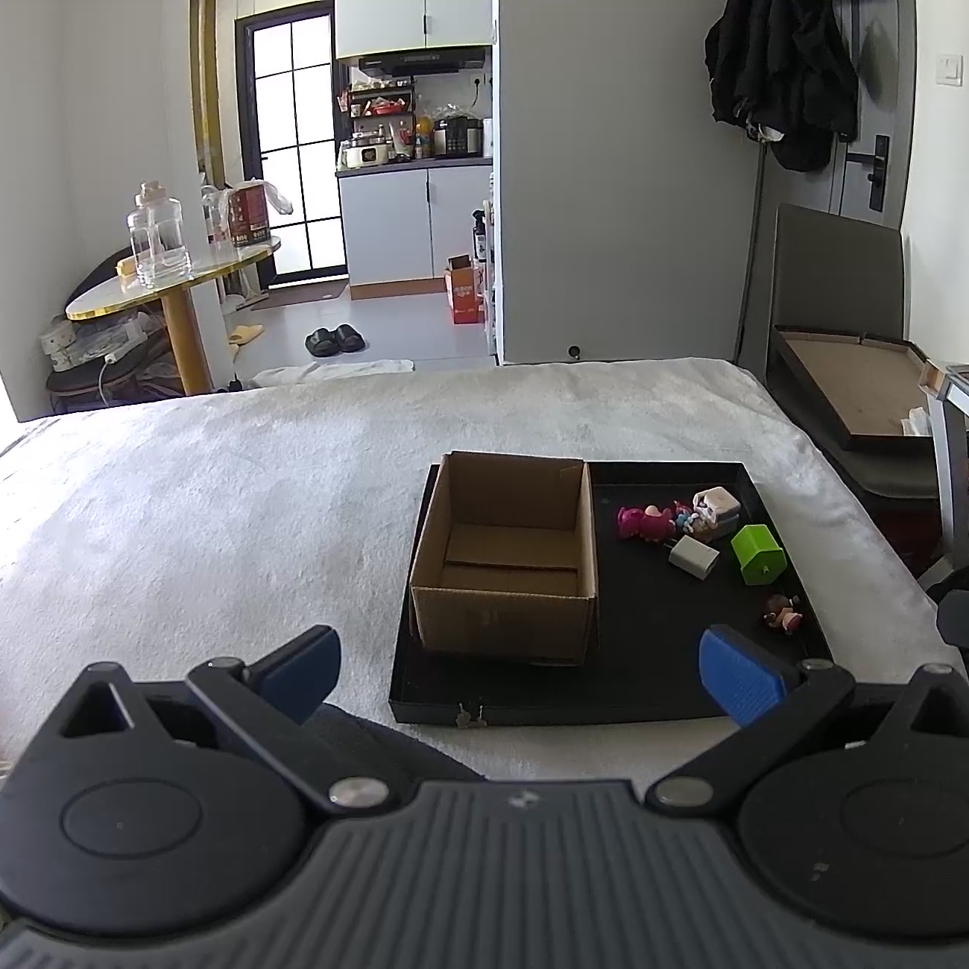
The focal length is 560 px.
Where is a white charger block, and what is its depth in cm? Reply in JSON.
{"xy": [693, 558], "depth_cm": 56.6}
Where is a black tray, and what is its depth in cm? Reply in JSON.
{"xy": [626, 694], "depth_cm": 45.3}
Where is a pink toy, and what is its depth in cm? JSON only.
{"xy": [641, 520], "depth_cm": 60.2}
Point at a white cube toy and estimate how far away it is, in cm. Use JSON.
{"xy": [715, 506], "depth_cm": 59.7}
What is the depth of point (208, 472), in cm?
74.6
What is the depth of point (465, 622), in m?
0.441
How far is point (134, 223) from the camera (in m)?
0.774
